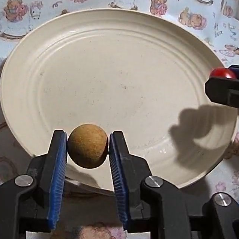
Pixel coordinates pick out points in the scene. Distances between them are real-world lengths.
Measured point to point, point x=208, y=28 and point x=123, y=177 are 30.7 cm apart.
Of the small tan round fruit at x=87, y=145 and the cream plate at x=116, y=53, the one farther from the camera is the cream plate.
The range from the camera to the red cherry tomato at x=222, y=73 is 15.5 cm.
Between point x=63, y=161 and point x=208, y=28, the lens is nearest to point x=63, y=161.
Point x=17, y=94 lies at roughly 16.2 cm from the camera.
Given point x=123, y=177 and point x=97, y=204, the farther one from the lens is point x=97, y=204.
